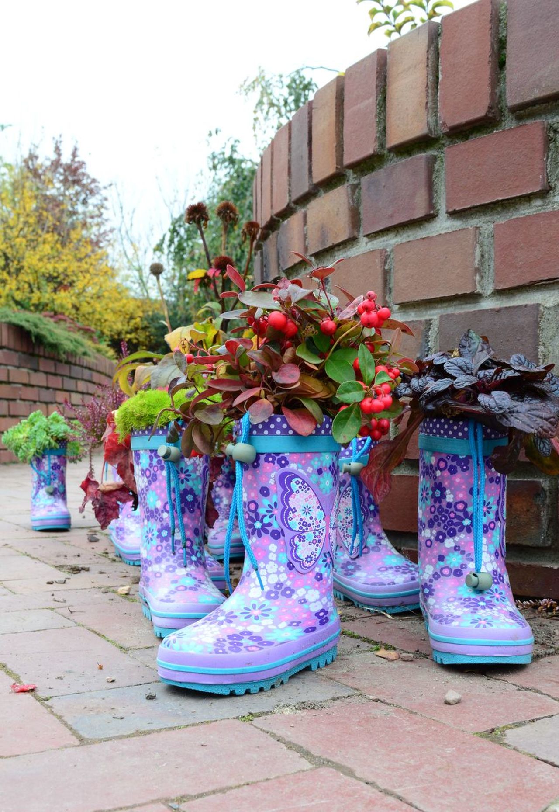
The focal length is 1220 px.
In reality, the purple floral rain boot at 272,571 is 76 mm wide.
The longest measurement of the paving stone at 179,705 is around 189 mm.
In the depth comparison of the purple floral rain boot at 272,571 and the red brick at 410,86, the closer one is the purple floral rain boot.
In real life, the purple floral rain boot at 272,571 is about 201 mm long.
